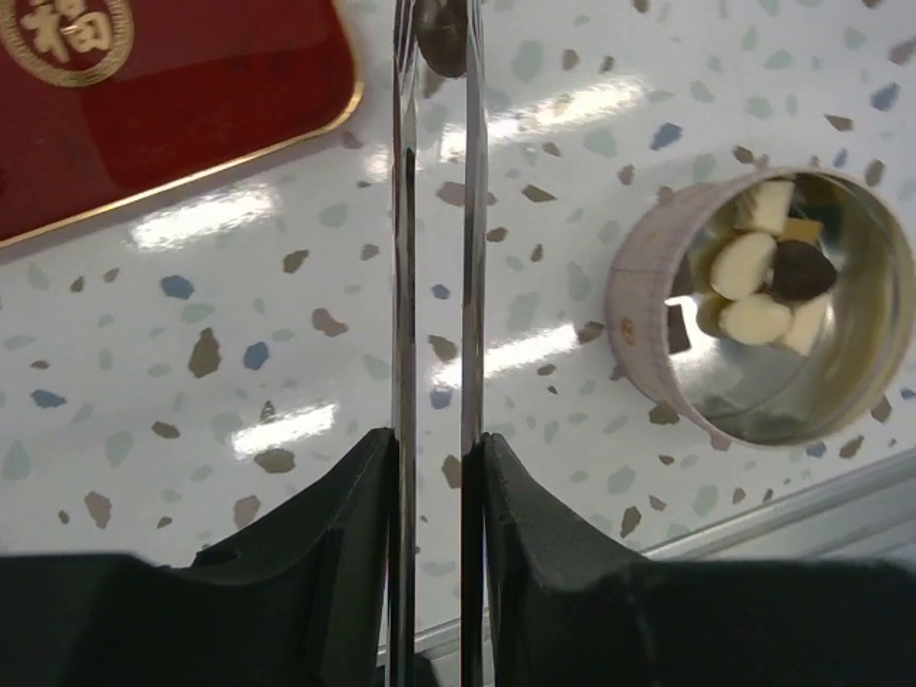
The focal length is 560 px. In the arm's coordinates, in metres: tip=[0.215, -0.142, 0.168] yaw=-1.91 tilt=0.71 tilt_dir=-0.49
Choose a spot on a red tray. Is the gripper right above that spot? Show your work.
Red tray: at (138, 96)
Going straight down, the gripper lands at: (412, 352)
Offset right in the image ≈ -0.127 m
Offset up in the image ≈ 0.125 m
Image right, in the arm's axes = (cos(yaw), sin(yaw)) = (cos(-1.91), sin(-1.91)) = (-0.333, -0.943)
Image up, in the arm's axes = (-sin(yaw), cos(yaw)) = (0.943, -0.333)
Move = offset right × image right + offset up × image up = -0.127 × (-0.333, -0.943) + 0.125 × (0.943, -0.333) = (0.160, 0.078) m
New position = tip + move = (0.215, -0.142) + (0.160, 0.078) = (0.375, -0.064) m
Distance to move = √(0.160² + 0.078²) = 0.178 m
Lined up (within 0.02 m)? 0.178 ≥ 0.02, so no
